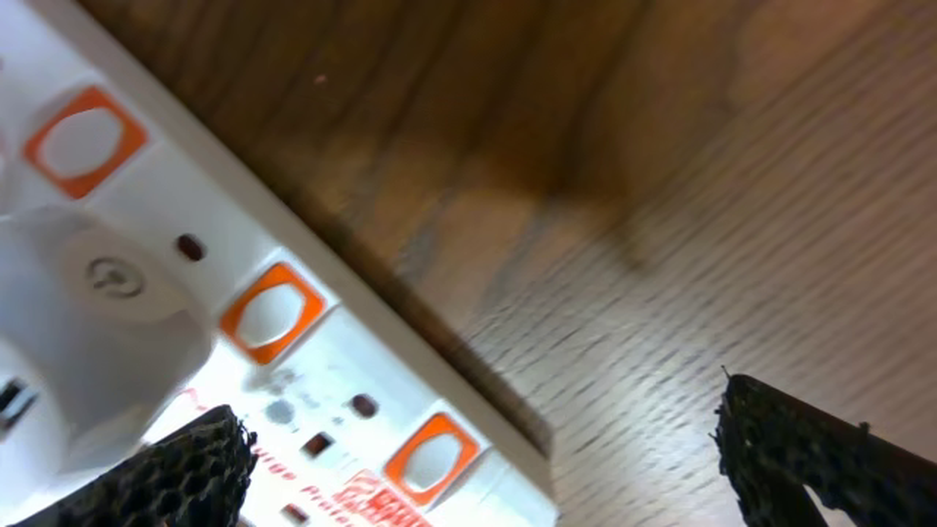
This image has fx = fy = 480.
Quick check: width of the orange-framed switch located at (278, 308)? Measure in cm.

2.1 centimeters

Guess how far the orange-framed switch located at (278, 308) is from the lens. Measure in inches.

Its depth is about 4.3 inches.

